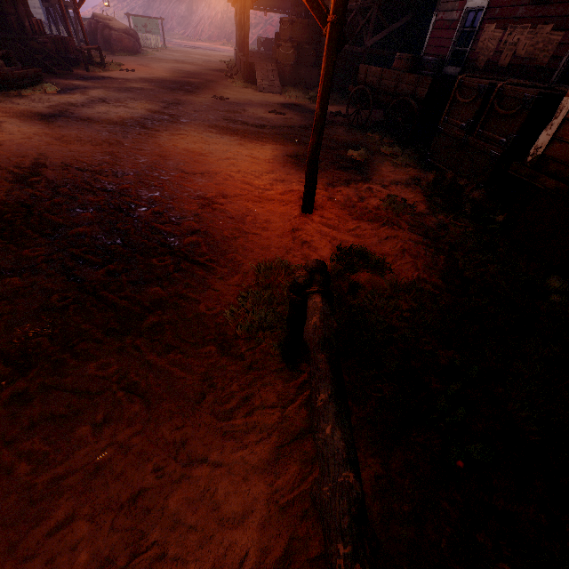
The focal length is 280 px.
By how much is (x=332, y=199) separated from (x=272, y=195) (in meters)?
1.05

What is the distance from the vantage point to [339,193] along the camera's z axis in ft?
17.1

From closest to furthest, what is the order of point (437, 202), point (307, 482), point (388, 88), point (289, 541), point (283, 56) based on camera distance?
point (289, 541)
point (307, 482)
point (437, 202)
point (388, 88)
point (283, 56)

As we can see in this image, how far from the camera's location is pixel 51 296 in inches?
108

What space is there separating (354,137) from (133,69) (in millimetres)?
13383

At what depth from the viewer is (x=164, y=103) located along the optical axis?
963 centimetres

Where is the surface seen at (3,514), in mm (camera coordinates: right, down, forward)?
(-1526, 1246, 1543)

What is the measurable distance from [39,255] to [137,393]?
7.42ft

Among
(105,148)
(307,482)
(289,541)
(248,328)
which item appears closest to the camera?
(289,541)

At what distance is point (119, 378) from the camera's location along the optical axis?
2.19 meters

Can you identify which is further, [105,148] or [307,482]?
[105,148]

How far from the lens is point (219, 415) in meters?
2.05

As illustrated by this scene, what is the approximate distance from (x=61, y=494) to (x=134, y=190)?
4156 mm

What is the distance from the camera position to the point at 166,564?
4.75 ft

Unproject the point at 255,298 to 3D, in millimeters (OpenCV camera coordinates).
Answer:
(-285, 136, 2811)

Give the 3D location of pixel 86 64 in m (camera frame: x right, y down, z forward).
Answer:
(-8.95, -9.95, 12.87)

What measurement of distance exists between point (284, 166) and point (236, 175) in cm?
122

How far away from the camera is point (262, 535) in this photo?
1.56 m

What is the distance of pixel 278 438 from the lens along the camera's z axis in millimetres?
1962

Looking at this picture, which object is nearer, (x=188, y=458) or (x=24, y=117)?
(x=188, y=458)

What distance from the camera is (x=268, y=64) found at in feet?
46.2

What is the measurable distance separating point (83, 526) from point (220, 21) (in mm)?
65728

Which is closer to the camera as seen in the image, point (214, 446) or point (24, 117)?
point (214, 446)
